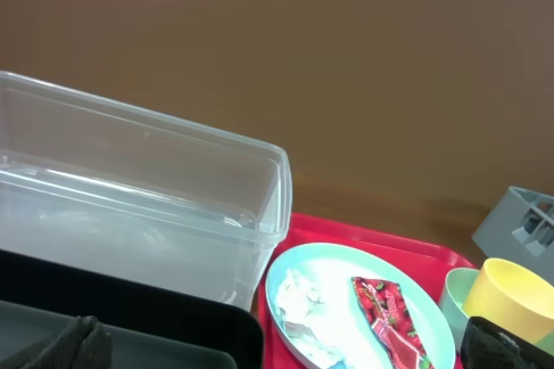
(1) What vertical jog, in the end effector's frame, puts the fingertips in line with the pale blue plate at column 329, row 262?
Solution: For the arm to point straight at the pale blue plate at column 329, row 262, its up/down shift in the gripper's frame is 16.9 cm down.
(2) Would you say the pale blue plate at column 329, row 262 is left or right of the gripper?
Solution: Should be right.
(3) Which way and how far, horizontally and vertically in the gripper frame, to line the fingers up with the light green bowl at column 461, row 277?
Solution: The gripper should go 18.8 cm right and 17.0 cm down.
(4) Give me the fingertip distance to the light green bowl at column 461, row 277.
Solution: Close to 35.7 cm.
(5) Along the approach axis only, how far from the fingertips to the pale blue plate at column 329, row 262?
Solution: Looks like 27.7 cm.
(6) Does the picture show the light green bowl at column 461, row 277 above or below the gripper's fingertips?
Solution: In the picture, the light green bowl at column 461, row 277 is above the gripper's fingertips.
